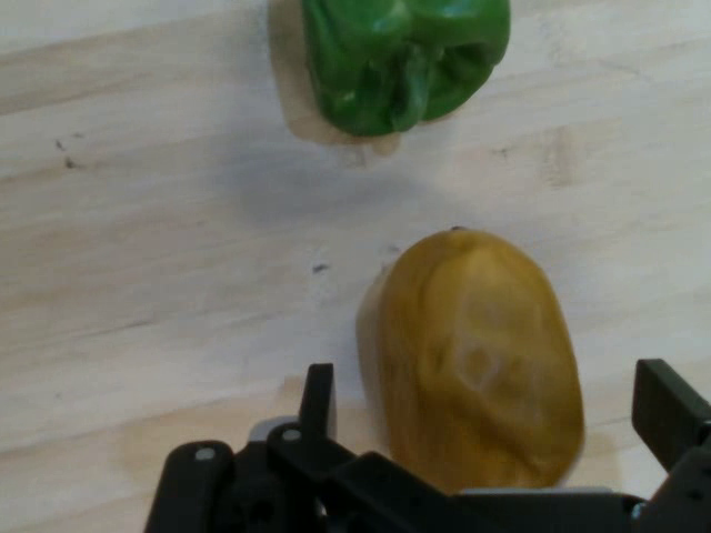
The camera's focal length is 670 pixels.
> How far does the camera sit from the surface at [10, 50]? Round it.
Along the camera's viewing axis, the surface at [10, 50] is 25 cm out.
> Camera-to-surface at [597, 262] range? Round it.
The depth at the surface at [597, 262] is 25 cm.
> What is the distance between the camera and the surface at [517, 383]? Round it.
The camera is separated from the surface at [517, 383] by 19 cm.
